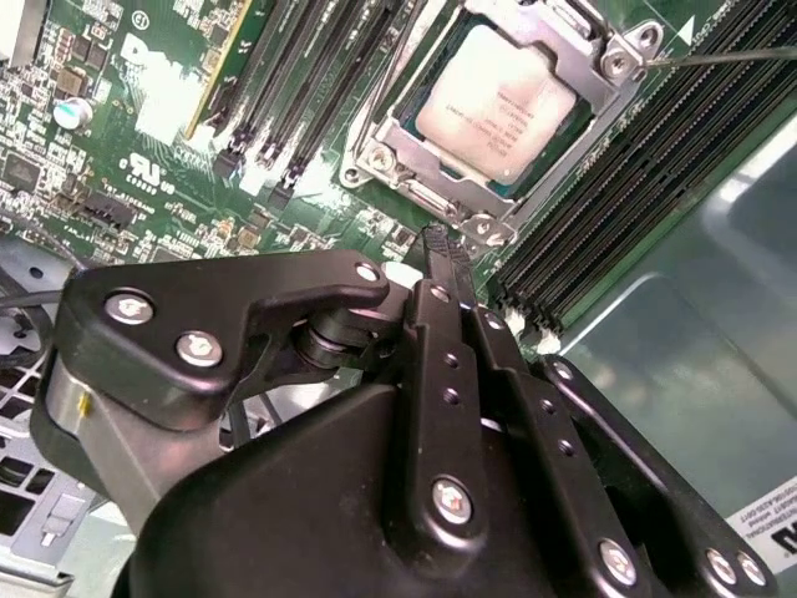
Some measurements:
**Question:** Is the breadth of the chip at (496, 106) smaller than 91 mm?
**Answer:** yes

